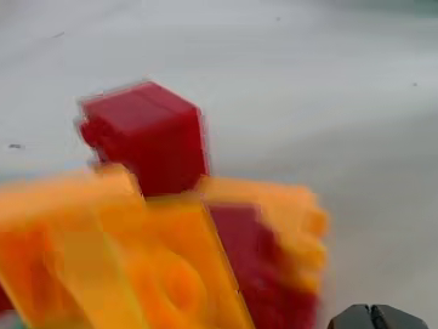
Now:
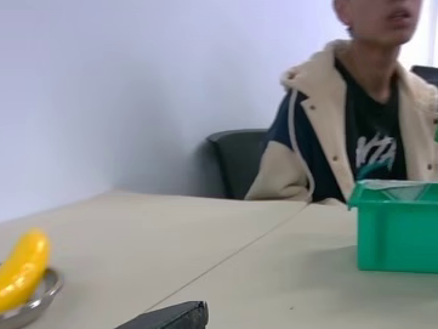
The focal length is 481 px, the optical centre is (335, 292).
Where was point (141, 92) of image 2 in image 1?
out of view
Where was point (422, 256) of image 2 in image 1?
out of view
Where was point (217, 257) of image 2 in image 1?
out of view
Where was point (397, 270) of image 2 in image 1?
out of view
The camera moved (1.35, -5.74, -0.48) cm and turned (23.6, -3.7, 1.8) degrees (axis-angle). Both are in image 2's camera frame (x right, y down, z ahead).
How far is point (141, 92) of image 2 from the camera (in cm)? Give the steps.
Same point in image 1: out of view, so can't triangulate
Depth by eye ≈ 83.4 cm
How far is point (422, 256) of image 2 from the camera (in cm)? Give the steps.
Same point in image 1: out of view, so can't triangulate
Depth by eye ≈ 49.0 cm
